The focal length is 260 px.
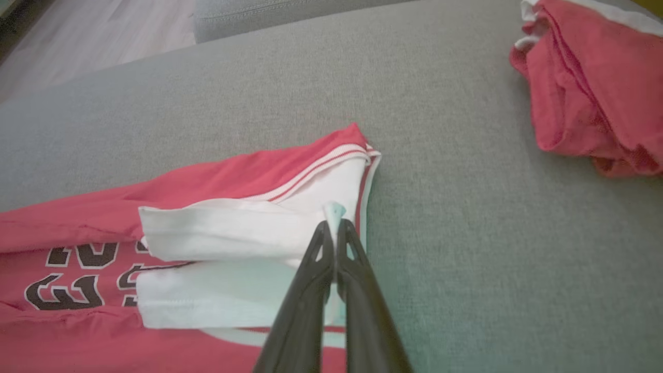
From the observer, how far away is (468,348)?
14.7 centimetres

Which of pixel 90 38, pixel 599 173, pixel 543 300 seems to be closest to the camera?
pixel 543 300

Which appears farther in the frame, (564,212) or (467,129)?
(467,129)

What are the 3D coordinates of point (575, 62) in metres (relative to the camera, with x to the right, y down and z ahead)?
(0.153, -0.091, 0.153)

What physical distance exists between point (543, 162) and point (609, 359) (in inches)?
4.98

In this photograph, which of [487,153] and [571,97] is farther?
[487,153]

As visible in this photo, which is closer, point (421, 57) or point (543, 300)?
point (543, 300)

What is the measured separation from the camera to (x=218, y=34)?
445 mm

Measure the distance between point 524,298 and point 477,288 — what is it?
27 mm

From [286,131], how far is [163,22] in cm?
142.2

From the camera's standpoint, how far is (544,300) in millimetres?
149

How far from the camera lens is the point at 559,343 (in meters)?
0.141

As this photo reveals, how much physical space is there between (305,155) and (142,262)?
0.150 metres

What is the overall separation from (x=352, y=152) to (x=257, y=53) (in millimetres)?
209

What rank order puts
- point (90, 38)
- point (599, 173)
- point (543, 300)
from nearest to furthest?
1. point (543, 300)
2. point (599, 173)
3. point (90, 38)

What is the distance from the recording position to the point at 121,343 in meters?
0.170

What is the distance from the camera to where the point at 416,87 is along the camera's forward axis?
22.1 cm

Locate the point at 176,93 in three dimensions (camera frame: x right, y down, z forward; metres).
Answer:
(-0.170, -0.125, 0.275)

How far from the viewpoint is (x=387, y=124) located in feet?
0.685

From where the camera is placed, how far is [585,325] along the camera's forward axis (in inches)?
5.57

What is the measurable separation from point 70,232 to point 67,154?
13.6 centimetres

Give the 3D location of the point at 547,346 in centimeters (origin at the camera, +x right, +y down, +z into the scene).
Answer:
(12.4, 8.0, 14.1)

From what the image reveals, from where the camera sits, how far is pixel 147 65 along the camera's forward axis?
329 millimetres
